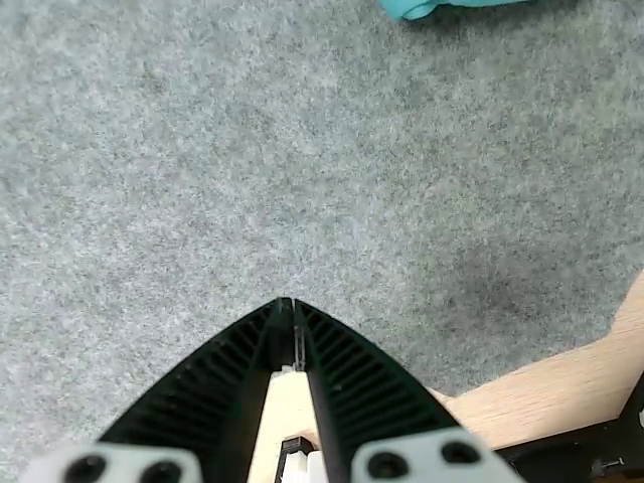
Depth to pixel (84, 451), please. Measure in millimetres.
74 millimetres.
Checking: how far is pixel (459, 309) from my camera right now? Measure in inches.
9.7 inches.
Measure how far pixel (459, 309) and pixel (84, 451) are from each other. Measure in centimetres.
20.9 centimetres.
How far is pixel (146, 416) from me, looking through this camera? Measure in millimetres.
86 millimetres.
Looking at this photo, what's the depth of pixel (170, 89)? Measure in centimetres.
21.2 centimetres.
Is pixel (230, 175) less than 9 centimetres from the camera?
No.
